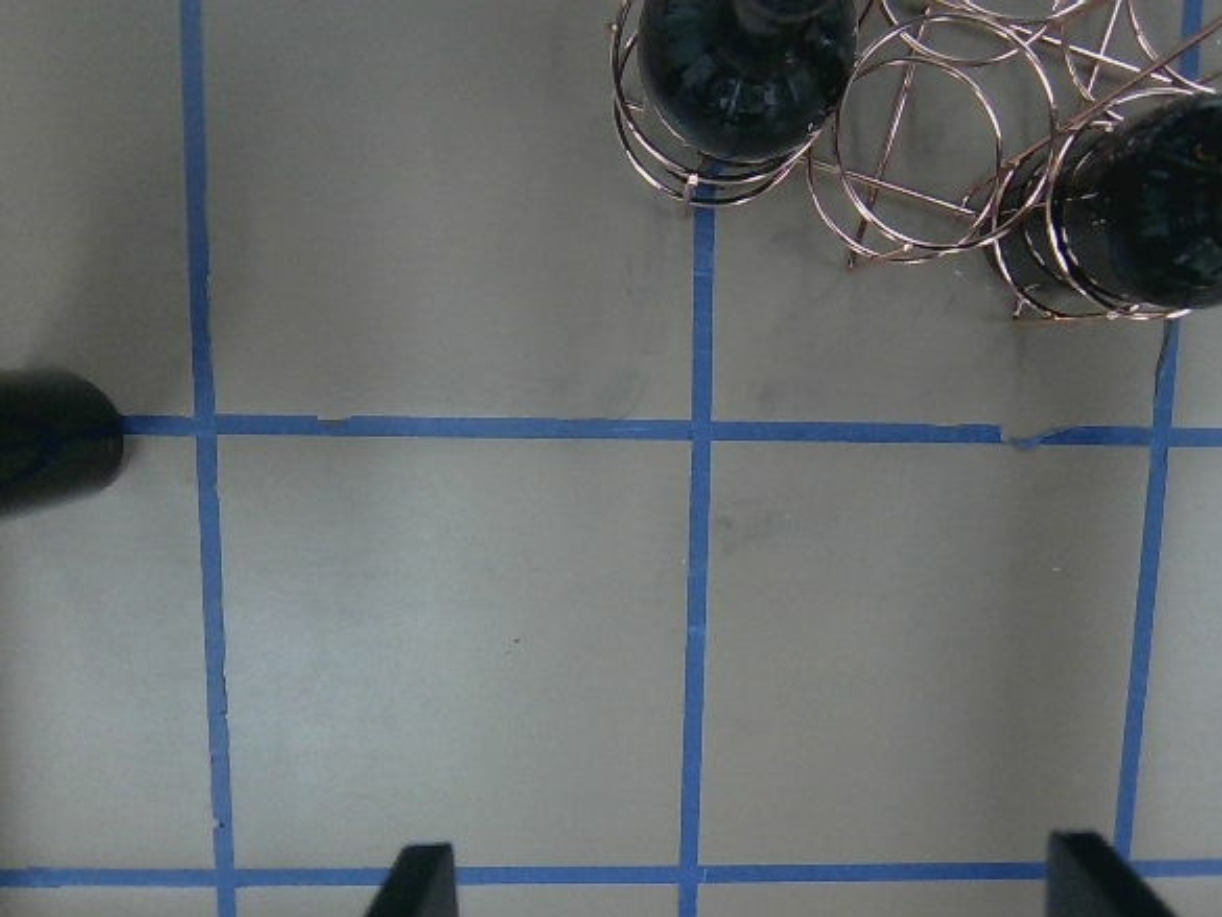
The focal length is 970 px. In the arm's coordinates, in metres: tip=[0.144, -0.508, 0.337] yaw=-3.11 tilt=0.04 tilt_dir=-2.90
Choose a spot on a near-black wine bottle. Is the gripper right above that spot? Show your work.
Near-black wine bottle: at (744, 78)
Going straight down, the gripper lands at: (673, 560)
Offset right in the picture: about 0.017 m
Offset up in the picture: about 0.176 m
Picture right, in the arm's axes = (cos(yaw), sin(yaw)) = (cos(-3.11), sin(-3.11)) = (-1.000, -0.032)
Picture up, in the arm's axes = (-sin(yaw), cos(yaw)) = (0.032, -1.000)
Move = offset right * picture right + offset up * picture up = 0.017 * (-1.000, -0.032) + 0.176 * (0.032, -1.000) = (-0.011, -0.177) m
Target = tip + move = (0.144, -0.508) + (-0.011, -0.177) = (0.133, -0.685) m
Length of the move = sqrt((-0.011)^2 + (-0.177)^2) = 0.177 m
Lined up (within 0.02 m)? 0.177 >= 0.02, so no
